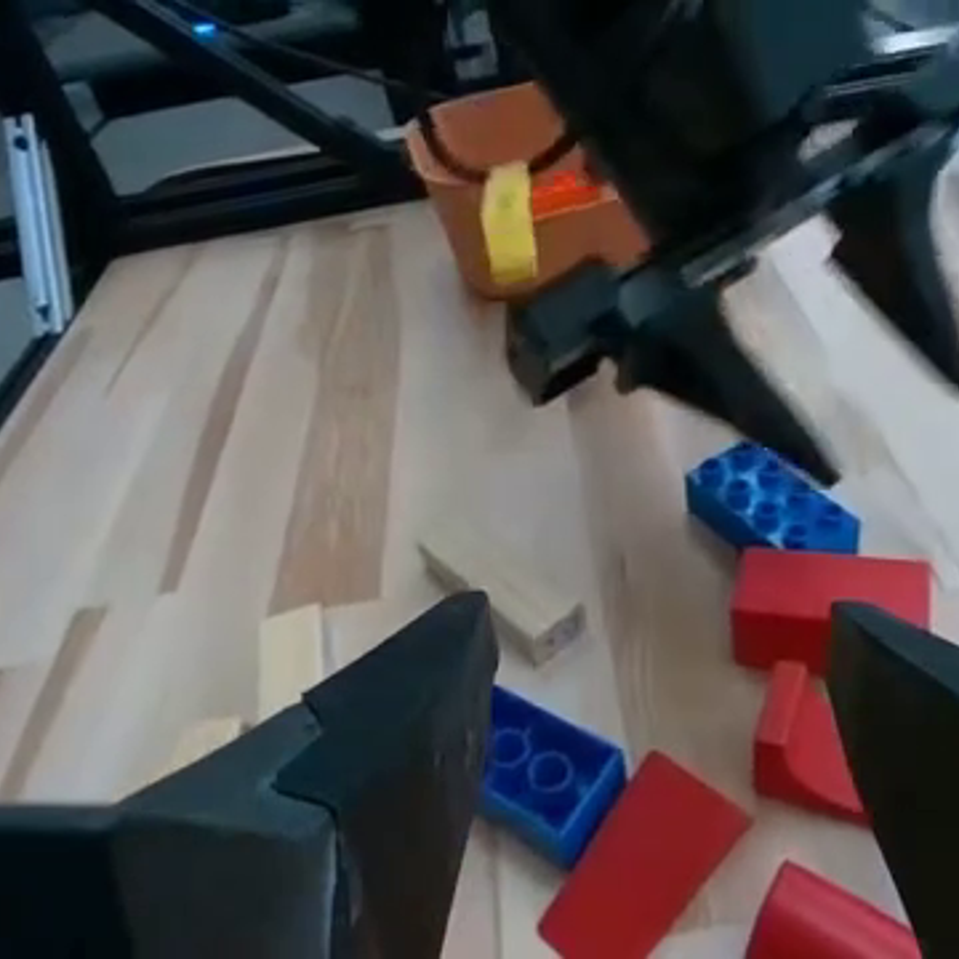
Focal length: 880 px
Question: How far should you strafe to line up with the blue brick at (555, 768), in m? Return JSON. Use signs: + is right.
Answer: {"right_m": -0.022}

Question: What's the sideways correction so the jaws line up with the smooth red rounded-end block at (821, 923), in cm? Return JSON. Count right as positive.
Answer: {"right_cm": 4.4}

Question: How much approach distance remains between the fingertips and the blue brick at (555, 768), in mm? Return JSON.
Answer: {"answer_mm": 117}

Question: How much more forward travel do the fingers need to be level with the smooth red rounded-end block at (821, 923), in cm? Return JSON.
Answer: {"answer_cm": 6.2}

